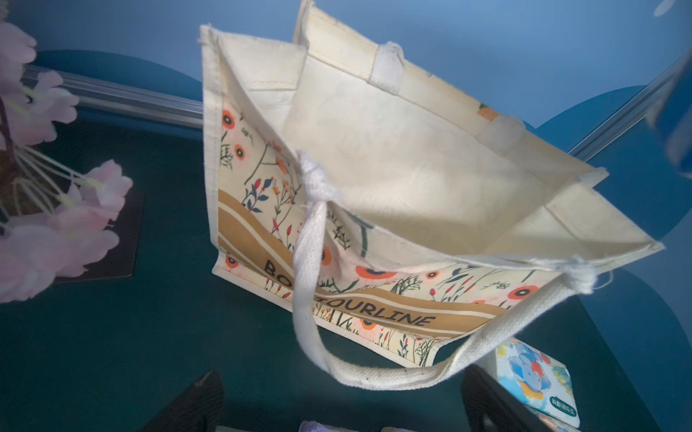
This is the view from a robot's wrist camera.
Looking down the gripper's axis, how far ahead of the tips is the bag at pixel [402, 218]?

around 9.7 inches

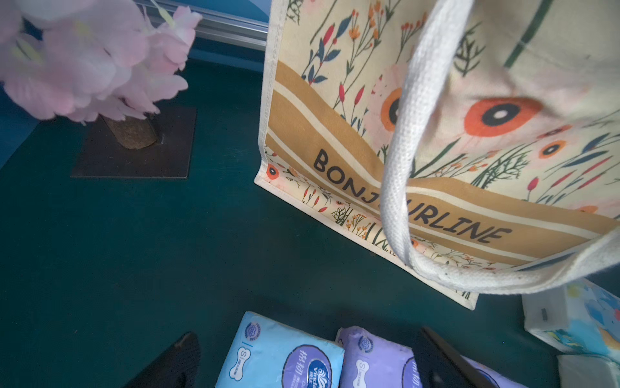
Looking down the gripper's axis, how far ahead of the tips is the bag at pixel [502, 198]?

around 3.5 inches

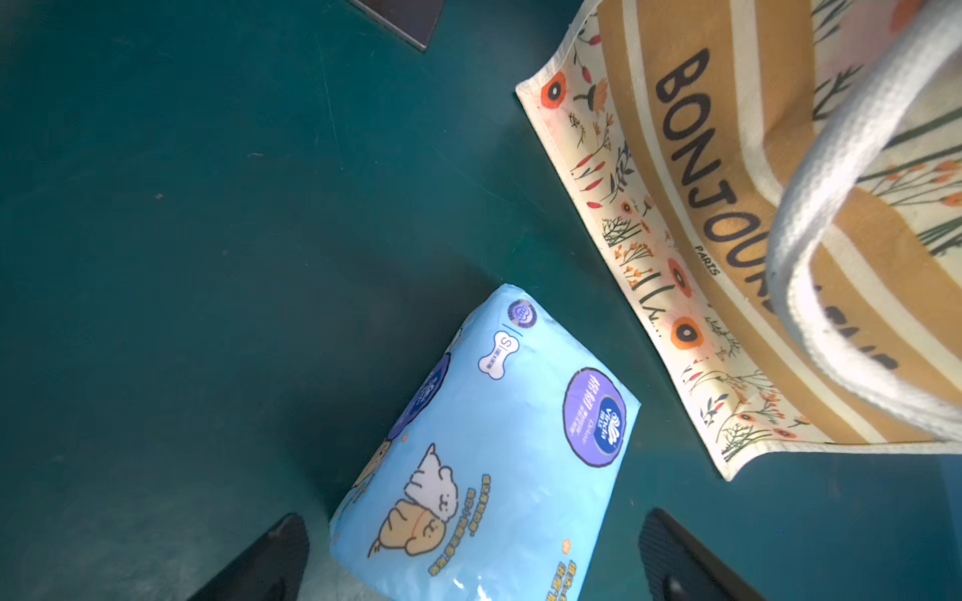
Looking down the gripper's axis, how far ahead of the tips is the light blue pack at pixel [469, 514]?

around 0.7 inches

